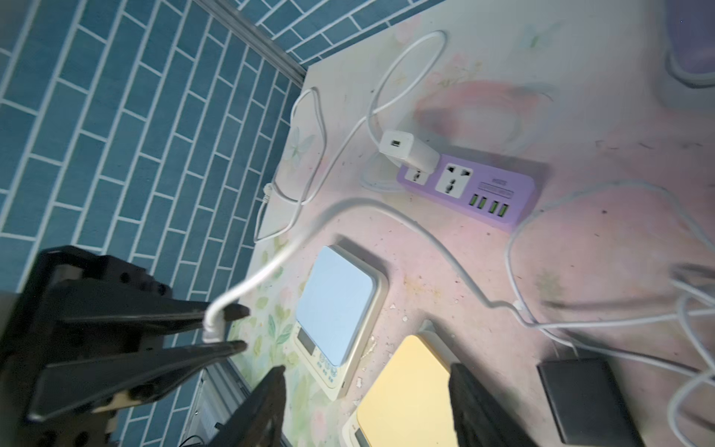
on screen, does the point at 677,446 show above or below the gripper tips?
below
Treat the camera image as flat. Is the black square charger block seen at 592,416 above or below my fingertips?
below
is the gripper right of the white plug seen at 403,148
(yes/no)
no
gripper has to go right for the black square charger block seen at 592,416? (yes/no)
yes
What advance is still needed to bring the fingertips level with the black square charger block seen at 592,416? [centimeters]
4.6
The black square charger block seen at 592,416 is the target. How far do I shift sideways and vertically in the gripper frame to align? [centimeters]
right 16.8 and down 10.6
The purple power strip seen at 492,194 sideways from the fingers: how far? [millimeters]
right 134
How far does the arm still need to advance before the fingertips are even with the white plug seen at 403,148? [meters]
0.220
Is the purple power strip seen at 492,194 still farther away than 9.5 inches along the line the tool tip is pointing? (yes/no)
no
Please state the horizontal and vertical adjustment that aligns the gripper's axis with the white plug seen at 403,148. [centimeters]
right 4.4 and up 4.1
